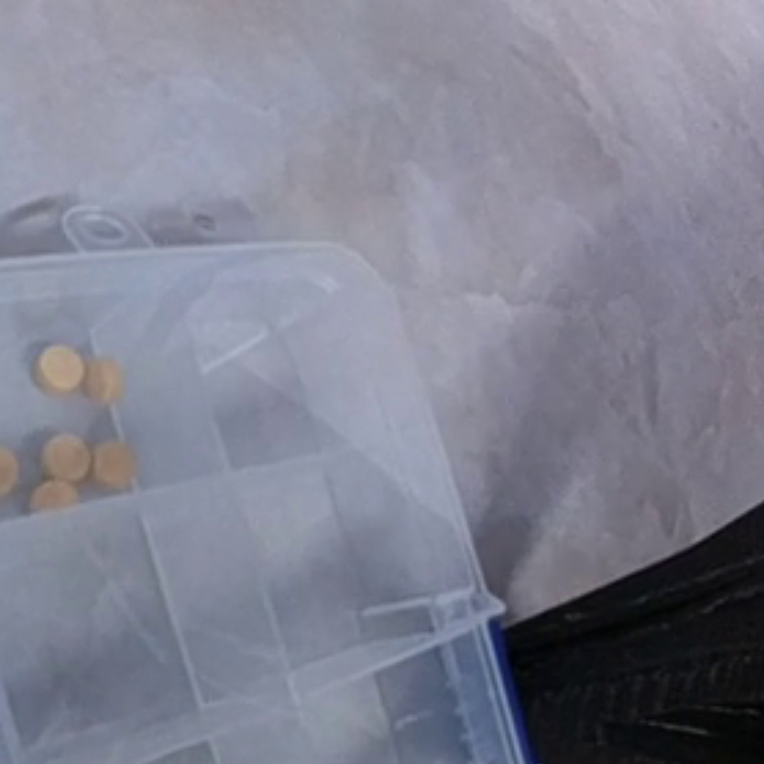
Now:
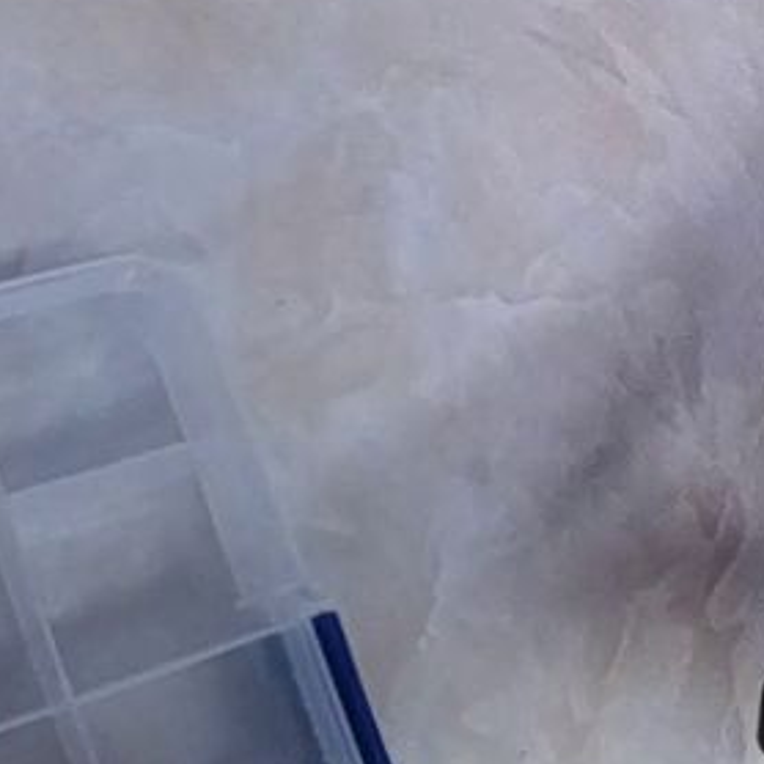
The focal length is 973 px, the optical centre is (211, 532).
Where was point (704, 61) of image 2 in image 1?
[646, 99]
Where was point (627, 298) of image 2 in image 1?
[599, 311]
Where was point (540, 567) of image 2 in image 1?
[544, 561]
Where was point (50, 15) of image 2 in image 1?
out of view
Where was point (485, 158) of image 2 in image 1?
[483, 162]
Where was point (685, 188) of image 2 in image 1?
[638, 214]
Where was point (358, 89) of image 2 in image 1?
[377, 77]
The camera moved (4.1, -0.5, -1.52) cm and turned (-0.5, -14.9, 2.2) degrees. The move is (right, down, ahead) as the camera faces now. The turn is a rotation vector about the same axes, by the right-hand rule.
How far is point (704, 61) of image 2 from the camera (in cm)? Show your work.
In image 1: (646, 99)
Lens distortion: too large to triangulate
Depth: about 19.8 cm
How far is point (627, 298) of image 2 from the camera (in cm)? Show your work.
In image 1: (599, 311)
Lens distortion: too large to triangulate
Depth: about 17.1 cm
